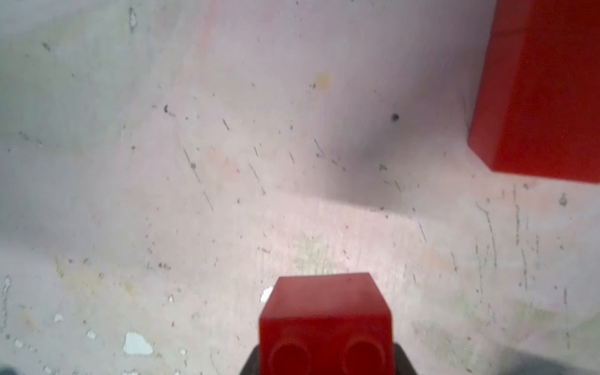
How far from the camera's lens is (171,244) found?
183 mm

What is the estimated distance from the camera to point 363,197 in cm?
14.7

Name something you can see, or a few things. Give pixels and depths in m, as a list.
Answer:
- red brick [326,323]: 0.078 m

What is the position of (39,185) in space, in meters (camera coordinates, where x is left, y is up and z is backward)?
(0.146, 0.002, -0.192)

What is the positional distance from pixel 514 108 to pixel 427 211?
2.34 inches

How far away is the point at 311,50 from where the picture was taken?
5.17 inches

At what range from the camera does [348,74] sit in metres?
0.131

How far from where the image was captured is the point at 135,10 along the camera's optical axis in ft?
0.474

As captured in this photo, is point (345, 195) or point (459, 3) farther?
point (345, 195)

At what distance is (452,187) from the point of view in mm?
135

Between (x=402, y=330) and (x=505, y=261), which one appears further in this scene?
(x=402, y=330)

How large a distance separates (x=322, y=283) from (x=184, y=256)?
0.110m

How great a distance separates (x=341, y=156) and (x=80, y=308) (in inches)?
7.58

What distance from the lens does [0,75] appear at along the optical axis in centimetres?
17.3

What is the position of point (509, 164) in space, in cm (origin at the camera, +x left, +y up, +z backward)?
(-6.6, 0.7, -9.7)

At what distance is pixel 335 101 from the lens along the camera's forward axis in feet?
0.444

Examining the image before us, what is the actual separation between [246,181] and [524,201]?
12.3 cm

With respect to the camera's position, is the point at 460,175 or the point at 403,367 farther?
the point at 460,175
